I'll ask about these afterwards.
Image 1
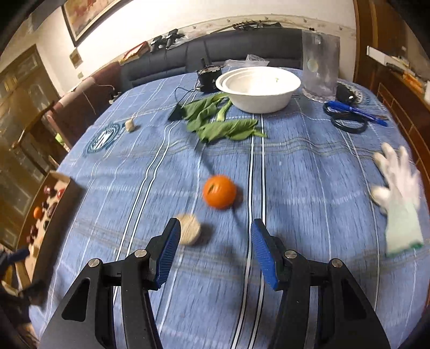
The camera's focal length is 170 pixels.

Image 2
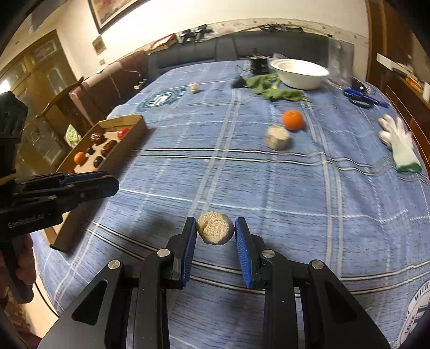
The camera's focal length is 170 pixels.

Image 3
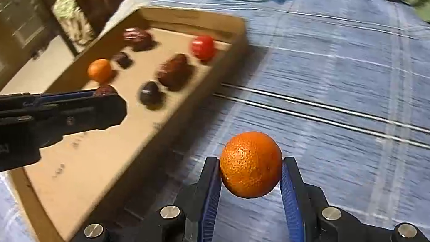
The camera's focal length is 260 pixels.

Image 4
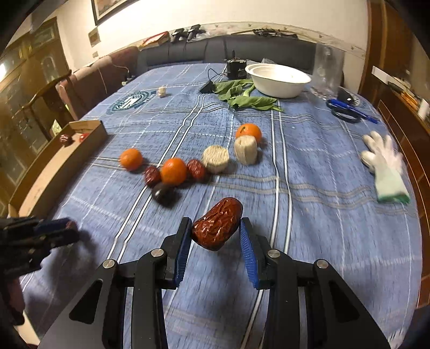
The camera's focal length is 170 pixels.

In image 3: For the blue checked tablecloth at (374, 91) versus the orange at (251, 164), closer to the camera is the orange.
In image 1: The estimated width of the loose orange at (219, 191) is 3.4 cm.
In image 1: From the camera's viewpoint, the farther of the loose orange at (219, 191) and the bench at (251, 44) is the bench.
